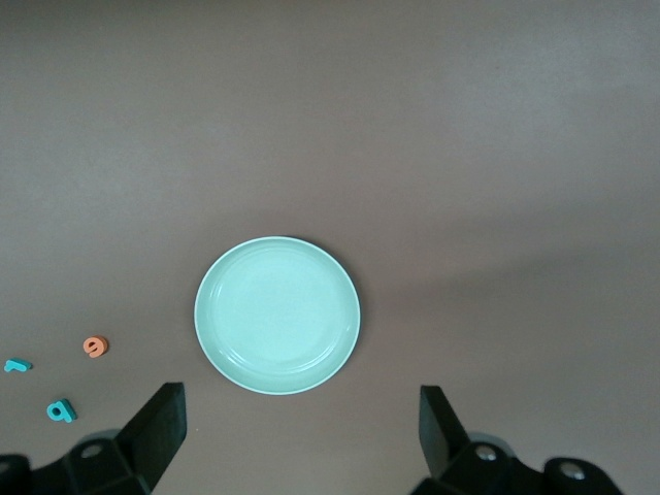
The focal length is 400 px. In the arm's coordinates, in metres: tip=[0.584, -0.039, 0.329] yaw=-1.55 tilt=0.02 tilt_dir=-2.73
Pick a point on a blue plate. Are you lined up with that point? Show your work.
Blue plate: at (278, 304)
Spot straight below the gripper: (318, 262)
Error right in the image ≈ -0.050 m
Error up in the image ≈ -0.054 m
Image right, in the arm's axes = (cos(yaw), sin(yaw)) = (cos(-1.55), sin(-1.55)) = (0.021, -1.000)
Image up, in the arm's axes = (-sin(yaw), cos(yaw)) = (1.000, 0.021)
Move = error right * image right + error up * image up = -0.050 * (0.021, -1.000) + (-0.054) * (1.000, 0.021) = (-0.055, 0.049) m
New position = tip + move = (0.584, -0.039) + (-0.055, 0.049) = (0.529, 0.010) m
Length of the move = sqrt((-0.055)^2 + 0.049^2) = 0.074 m
Lined up (within 0.02 m)? 0.074 >= 0.02, so no
